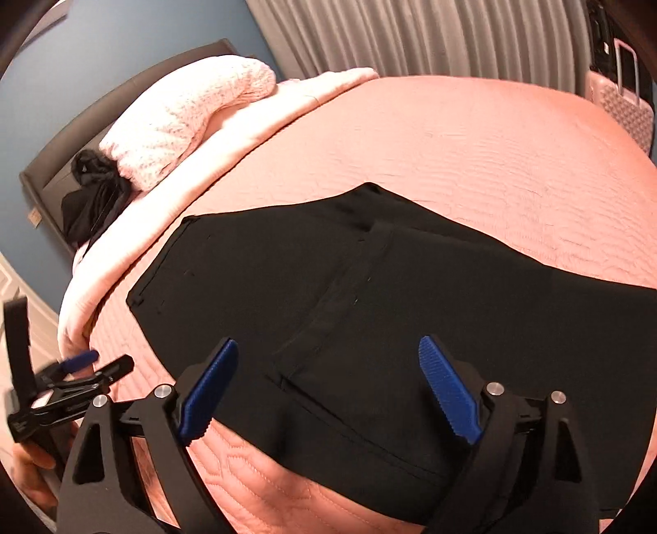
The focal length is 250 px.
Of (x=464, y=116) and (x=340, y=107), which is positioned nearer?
(x=464, y=116)

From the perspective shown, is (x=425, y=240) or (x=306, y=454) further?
(x=425, y=240)

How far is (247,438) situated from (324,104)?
3.121 feet

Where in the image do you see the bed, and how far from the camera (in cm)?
(492, 143), 33.9 cm

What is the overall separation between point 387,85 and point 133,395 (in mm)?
1169

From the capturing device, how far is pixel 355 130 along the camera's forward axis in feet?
1.674

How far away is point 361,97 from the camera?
0.733 m

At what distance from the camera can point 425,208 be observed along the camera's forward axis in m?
0.266

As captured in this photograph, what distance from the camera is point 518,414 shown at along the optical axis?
5.4 centimetres

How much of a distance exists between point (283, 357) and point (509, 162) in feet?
1.350

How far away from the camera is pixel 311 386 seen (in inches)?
6.86

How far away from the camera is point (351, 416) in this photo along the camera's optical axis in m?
0.153

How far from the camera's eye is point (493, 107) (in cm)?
45.9

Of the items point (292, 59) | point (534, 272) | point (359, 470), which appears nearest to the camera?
point (359, 470)

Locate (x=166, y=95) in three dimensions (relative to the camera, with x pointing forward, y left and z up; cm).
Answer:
(60.0, 56.6, 61.0)

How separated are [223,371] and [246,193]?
0.412m

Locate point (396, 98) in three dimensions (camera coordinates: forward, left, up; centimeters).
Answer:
(63.8, -21.7, 52.7)

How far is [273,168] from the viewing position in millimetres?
489
